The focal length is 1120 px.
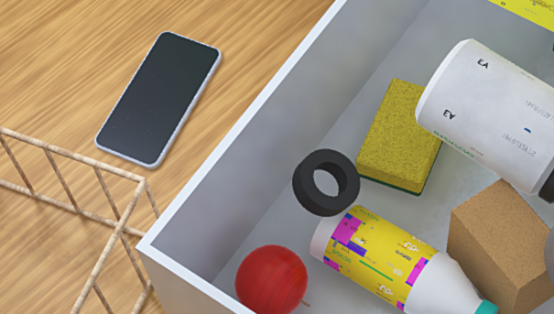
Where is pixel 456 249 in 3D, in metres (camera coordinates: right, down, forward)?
(0.158, 0.082, 0.995)

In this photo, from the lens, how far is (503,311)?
975 millimetres

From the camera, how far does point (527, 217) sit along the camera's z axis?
0.941m

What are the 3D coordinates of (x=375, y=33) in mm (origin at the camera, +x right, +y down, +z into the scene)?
(94, -118, 1072)

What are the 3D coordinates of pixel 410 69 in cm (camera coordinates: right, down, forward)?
(13.3, -8.8, 112.5)

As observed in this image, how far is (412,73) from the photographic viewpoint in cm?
112.2

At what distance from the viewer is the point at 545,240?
3.052 feet

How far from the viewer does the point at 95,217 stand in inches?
42.02

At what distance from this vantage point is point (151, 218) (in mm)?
1070

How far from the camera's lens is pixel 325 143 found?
109.1 centimetres

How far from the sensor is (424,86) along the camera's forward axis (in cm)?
111.4

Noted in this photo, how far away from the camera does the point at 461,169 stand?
106.6 cm
